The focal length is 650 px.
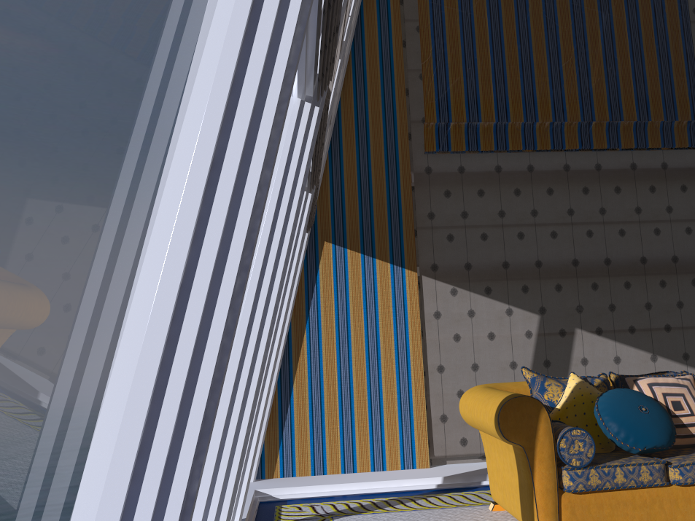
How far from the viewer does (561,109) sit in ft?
19.5

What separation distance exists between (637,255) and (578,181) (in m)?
0.87

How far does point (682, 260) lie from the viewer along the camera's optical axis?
599 centimetres

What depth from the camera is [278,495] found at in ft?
16.4

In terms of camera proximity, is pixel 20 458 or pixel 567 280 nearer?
pixel 567 280

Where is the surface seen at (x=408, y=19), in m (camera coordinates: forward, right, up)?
(6.12, 0.57, 2.29)

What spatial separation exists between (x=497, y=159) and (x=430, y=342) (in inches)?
71.2

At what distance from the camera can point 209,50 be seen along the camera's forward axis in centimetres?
342

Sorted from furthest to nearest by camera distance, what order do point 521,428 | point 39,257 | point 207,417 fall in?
1. point 39,257
2. point 521,428
3. point 207,417

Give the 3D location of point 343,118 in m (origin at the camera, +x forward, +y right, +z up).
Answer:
(5.90, -0.03, 1.30)

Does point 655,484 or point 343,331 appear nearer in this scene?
point 655,484

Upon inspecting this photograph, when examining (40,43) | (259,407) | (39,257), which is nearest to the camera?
(259,407)

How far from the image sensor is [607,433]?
3.69 m

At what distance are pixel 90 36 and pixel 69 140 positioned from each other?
12.9 feet

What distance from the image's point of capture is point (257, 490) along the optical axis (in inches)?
197

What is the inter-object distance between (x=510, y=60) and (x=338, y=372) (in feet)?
10.7

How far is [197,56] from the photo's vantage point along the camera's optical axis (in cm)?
336

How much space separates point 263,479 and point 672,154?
481 centimetres

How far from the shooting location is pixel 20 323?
19649 mm

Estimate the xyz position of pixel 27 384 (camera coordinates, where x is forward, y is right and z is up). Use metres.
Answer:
(19.24, -9.43, -3.65)

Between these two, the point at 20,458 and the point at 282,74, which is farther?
the point at 20,458

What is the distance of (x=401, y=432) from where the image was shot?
555 cm

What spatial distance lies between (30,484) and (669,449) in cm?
1892
